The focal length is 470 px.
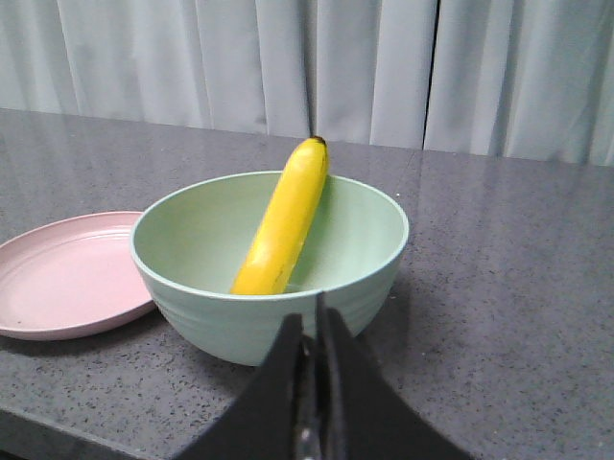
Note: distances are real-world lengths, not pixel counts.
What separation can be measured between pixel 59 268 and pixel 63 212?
0.505 feet

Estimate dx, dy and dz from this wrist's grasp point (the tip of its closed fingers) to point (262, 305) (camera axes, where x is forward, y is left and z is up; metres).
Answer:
(0.144, 0.026, -0.016)

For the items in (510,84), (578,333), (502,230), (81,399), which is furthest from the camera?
(510,84)

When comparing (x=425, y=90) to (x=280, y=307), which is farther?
(x=425, y=90)

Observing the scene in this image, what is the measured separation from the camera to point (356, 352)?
3.61 inches

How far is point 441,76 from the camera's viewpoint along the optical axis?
740 millimetres

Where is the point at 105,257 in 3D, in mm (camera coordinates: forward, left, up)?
(486, 204, -39)

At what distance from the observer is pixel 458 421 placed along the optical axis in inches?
12.09

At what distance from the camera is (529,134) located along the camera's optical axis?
0.74 metres

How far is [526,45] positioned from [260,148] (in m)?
0.44

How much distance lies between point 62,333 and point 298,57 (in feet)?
1.97

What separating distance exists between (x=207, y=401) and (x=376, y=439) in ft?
0.93

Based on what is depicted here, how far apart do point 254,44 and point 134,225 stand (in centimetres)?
56.7

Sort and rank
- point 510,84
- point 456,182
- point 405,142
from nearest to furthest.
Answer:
point 456,182 < point 510,84 < point 405,142

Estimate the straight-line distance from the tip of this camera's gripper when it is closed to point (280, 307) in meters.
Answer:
0.15

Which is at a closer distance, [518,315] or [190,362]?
[190,362]

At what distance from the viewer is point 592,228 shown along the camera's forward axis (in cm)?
54.2

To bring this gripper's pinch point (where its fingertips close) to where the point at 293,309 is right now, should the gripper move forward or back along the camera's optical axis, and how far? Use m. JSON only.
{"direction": "forward", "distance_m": 0.149}

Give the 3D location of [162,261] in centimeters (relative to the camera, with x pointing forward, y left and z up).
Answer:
(36.7, 11.0, -3.3)

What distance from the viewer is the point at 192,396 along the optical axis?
327mm

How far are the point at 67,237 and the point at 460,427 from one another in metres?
0.42

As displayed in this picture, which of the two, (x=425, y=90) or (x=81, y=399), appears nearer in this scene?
(x=81, y=399)

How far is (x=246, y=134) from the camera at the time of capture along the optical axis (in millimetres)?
894

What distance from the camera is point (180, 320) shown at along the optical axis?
291mm

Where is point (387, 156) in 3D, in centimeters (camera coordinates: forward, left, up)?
(77.2, -13.5, 10.2)

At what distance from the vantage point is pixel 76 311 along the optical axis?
40.8 centimetres

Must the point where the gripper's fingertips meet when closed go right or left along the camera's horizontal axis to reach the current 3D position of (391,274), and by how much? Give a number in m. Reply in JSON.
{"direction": "right", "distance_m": 0.054}
